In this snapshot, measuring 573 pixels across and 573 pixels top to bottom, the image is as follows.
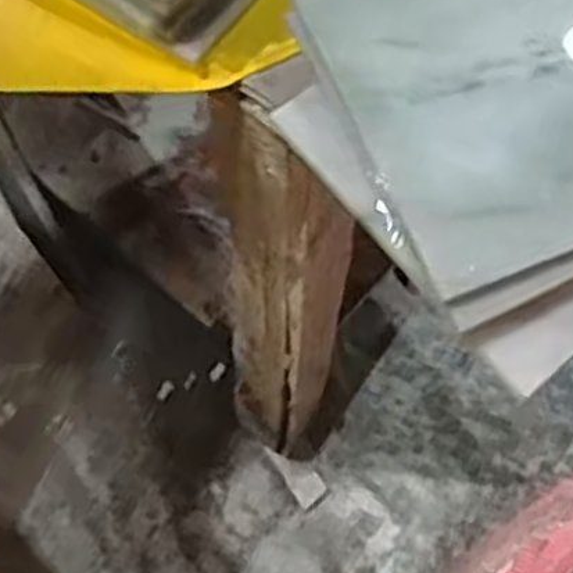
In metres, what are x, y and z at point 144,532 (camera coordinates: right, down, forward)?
(-0.165, 0.286, 1.223)

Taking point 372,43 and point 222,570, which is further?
point 222,570

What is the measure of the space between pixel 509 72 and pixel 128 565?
0.878 metres

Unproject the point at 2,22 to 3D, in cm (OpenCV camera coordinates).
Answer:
(-18.7, -17.4, 63.4)

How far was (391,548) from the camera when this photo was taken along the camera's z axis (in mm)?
1206

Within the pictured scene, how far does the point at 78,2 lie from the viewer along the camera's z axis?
57.2cm

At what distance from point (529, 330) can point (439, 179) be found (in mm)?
88

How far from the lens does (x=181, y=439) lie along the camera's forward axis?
1.258 metres

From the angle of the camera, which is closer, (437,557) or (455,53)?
(455,53)

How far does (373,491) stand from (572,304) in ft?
2.557

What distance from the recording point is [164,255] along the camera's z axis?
993 mm

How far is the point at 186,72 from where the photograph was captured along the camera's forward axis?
55.7 cm

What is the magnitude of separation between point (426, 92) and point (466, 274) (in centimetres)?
10.1

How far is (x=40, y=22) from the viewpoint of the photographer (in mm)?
622

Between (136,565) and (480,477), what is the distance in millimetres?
425

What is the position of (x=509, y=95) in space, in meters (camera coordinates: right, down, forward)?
(0.119, -0.102, 0.502)

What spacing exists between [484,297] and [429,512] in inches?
31.70

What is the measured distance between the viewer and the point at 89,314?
1.234m

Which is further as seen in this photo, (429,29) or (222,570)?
(222,570)

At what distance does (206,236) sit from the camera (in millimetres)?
1015

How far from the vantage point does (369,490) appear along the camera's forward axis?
48.52 inches
